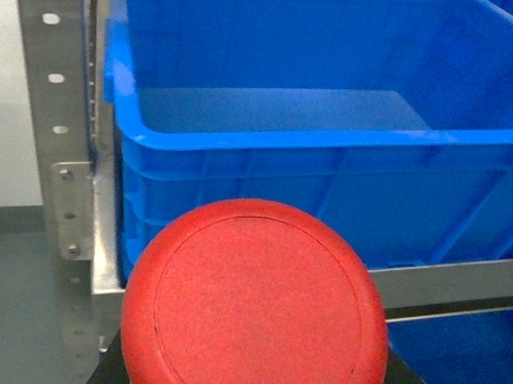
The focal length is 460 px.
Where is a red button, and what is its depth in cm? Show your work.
Pixel: (253, 323)
Endpoints: (122, 320), (385, 320)
Size in the image = 385 - 122 = 263 px
Physical size ~ 3.7 cm
Depth = focal length * physical size / size in the image = 460 * 3.7 / 263 = 6.5 cm
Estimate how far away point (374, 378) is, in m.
0.061
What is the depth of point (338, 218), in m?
0.349
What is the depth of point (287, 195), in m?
0.318
